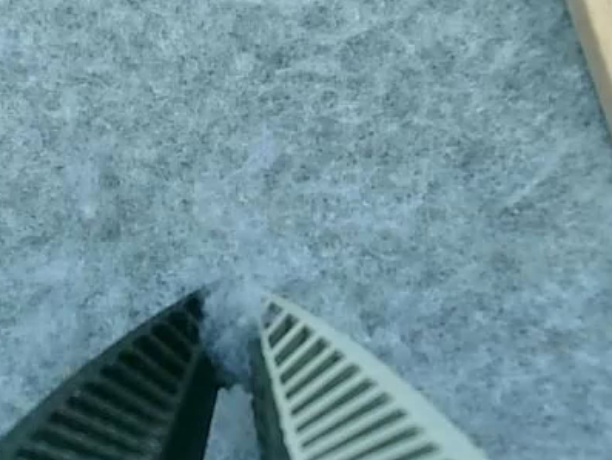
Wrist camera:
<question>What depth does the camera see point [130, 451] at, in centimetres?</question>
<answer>9.0 centimetres from the camera.</answer>
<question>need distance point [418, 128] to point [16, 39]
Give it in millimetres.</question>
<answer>About 86 millimetres.</answer>
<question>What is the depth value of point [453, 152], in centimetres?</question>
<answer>Estimated at 13.3 centimetres.</answer>
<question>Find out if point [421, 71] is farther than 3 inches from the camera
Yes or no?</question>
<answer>yes</answer>
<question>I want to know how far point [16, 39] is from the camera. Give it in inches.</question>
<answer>Point [16, 39] sits about 5.6 inches away.</answer>
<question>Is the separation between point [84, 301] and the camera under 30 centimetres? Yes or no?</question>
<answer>yes</answer>
